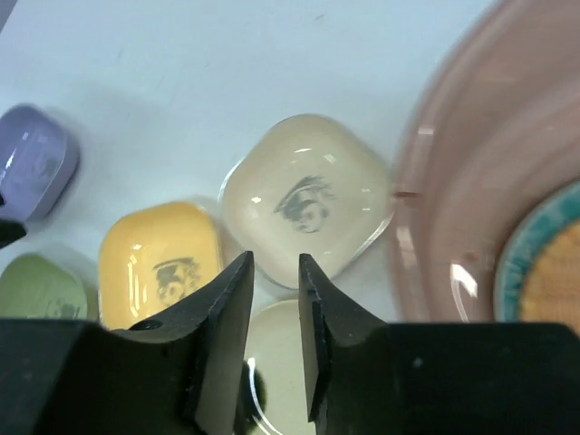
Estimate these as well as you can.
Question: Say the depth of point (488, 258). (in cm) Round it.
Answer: 30 cm

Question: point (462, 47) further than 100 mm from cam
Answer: yes

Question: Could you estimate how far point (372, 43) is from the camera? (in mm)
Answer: 364 mm

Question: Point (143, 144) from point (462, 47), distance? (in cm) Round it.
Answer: 37 cm

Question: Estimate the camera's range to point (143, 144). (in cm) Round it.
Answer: 43 cm

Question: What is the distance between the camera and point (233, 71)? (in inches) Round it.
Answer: 16 in

